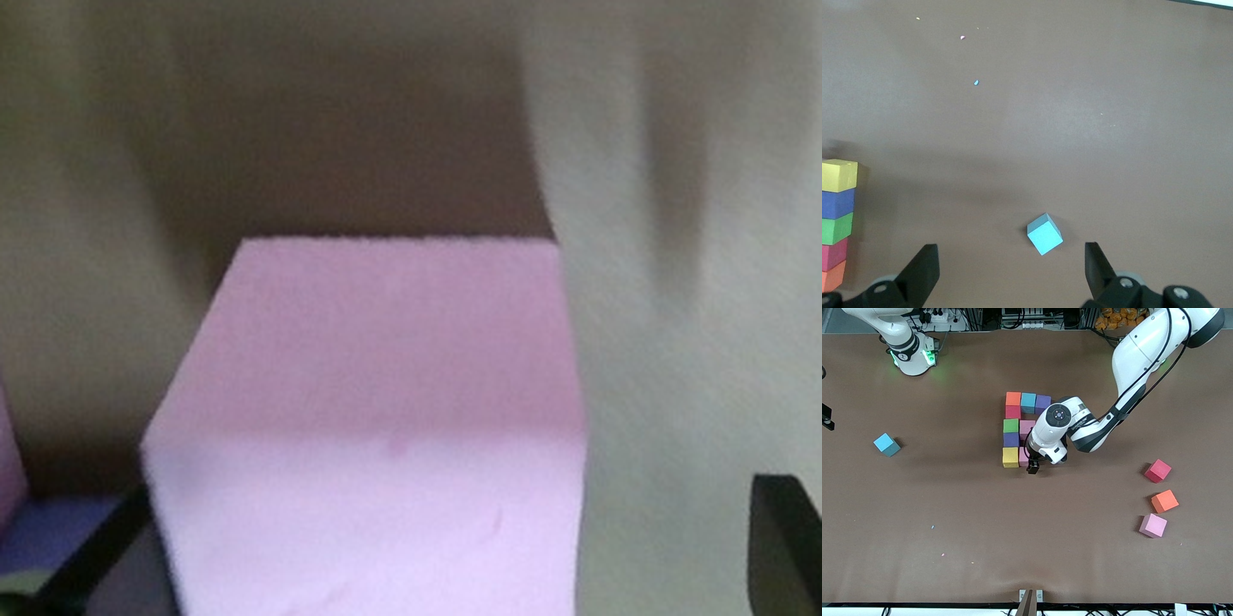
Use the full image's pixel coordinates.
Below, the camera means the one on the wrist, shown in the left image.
**Specify the displacement of the fingertips to the pink block near x=377, y=512, resolved along the gripper's left-right, up-down and forward-back axes.**
Left: 11 mm, then up: 19 mm, then back: 36 mm.

